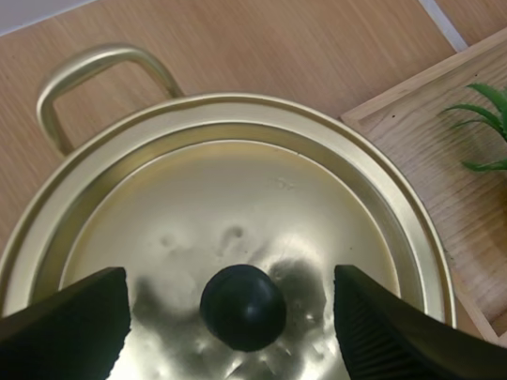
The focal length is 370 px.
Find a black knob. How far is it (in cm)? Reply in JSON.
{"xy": [241, 308], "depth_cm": 11.0}
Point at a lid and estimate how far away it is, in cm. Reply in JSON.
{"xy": [244, 199], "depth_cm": 15.0}
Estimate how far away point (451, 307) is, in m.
0.15
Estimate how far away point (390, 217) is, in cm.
15.6
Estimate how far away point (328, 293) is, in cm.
14.4
